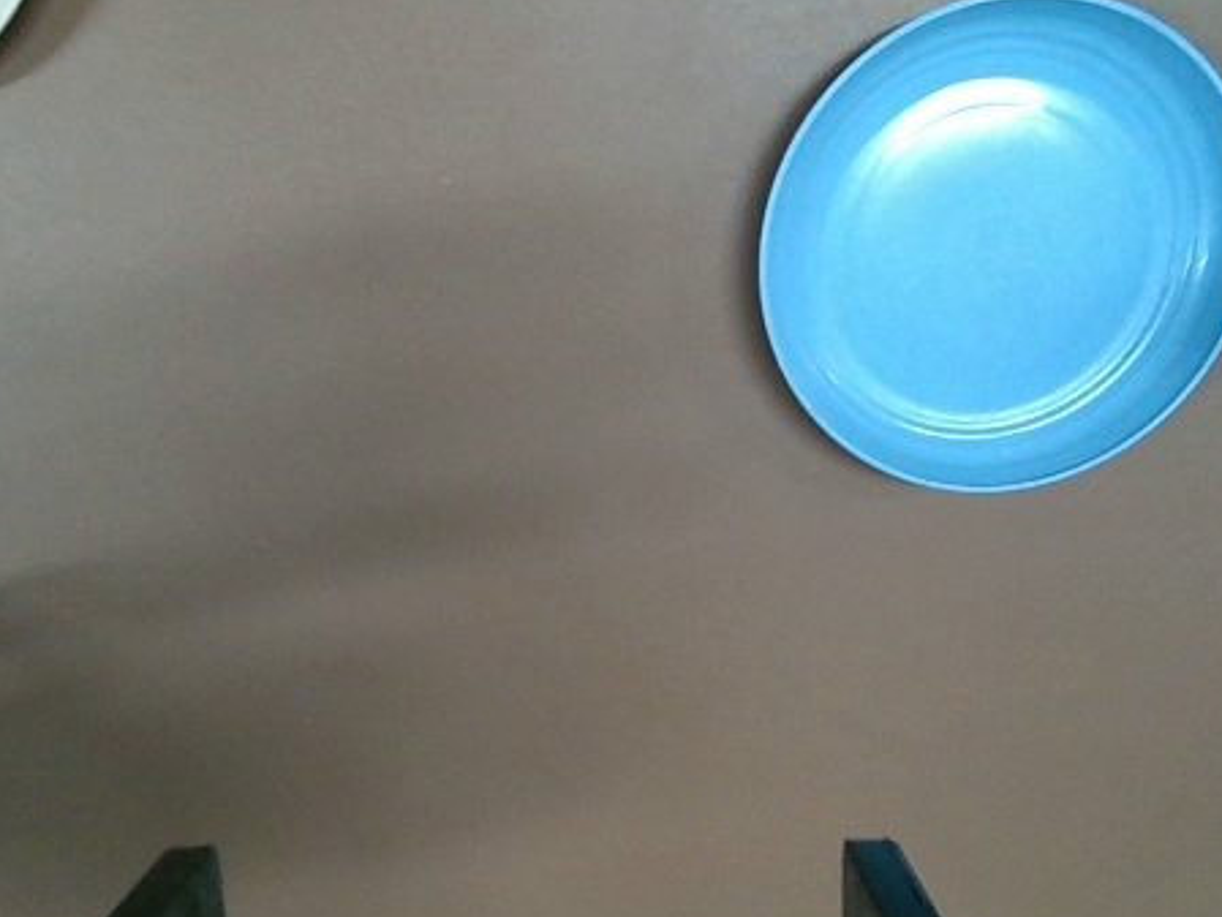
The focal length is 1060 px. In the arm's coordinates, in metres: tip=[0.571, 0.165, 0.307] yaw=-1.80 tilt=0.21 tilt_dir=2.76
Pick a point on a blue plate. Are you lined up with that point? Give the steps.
Blue plate: at (1013, 219)
Where the gripper would land: (593, 386)
Offset right in the image ≈ 0.174 m
Offset up in the image ≈ 0.069 m
Image right, in the arm's axes = (cos(yaw), sin(yaw)) = (cos(-1.80), sin(-1.80)) = (-0.227, -0.974)
Image up, in the arm's axes = (-sin(yaw), cos(yaw)) = (0.974, -0.227)
Move = offset right × image right + offset up × image up = 0.174 × (-0.227, -0.974) + 0.069 × (0.974, -0.227) = (0.028, -0.185) m
Goal = tip + move = (0.571, 0.165) + (0.028, -0.185) = (0.599, -0.020) m
Distance to move = √(0.028² + (-0.185)²) = 0.187 m
Lined up (within 0.02 m)? 0.187 ≥ 0.02, so no
